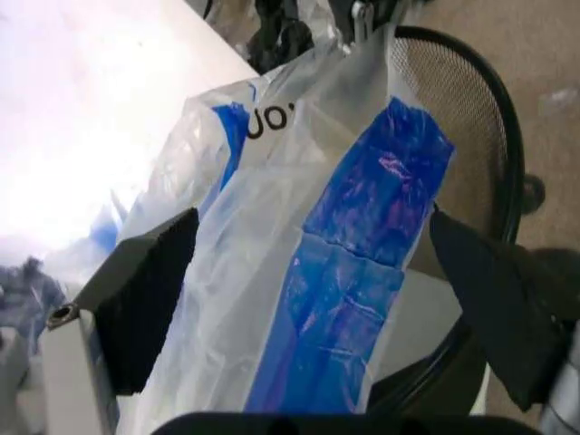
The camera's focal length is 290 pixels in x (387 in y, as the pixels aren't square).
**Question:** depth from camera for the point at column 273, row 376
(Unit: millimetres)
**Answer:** About 147 millimetres.

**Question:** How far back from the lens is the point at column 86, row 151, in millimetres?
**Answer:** About 413 millimetres.

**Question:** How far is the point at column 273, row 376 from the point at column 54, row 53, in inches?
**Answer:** About 19.2 inches.

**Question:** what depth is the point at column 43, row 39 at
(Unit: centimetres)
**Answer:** About 41.2 centimetres.

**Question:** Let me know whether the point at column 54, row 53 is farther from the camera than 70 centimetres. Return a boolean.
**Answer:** False

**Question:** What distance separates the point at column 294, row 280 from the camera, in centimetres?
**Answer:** About 15.9 centimetres.

